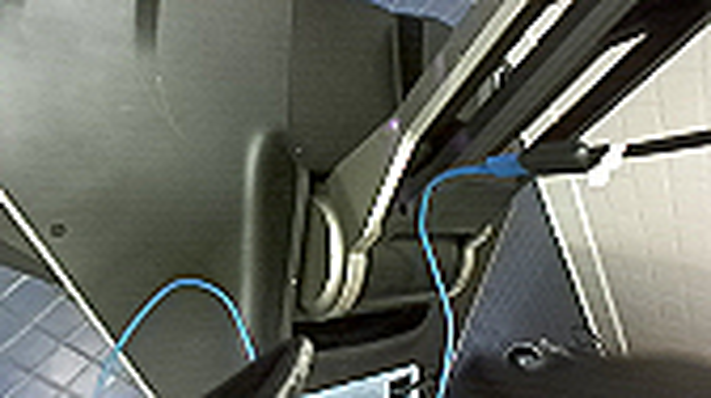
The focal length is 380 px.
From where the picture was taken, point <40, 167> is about 26.7 centimetres away.
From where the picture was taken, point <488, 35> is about 22.8 centimetres away.
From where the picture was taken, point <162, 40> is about 31.5 centimetres away.
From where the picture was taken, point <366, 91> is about 49.9 centimetres away.
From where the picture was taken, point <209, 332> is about 33.9 centimetres away.
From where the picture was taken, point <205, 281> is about 33.7 centimetres away.
